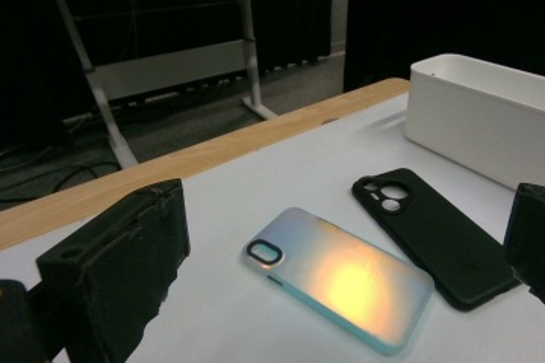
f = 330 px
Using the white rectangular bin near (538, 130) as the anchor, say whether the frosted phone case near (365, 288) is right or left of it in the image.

left

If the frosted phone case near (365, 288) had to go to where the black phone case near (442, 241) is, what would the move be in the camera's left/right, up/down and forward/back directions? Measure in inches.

right by 2.9 in, then up by 1.1 in, then forward by 1.5 in

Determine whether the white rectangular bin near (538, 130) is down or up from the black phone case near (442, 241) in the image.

up

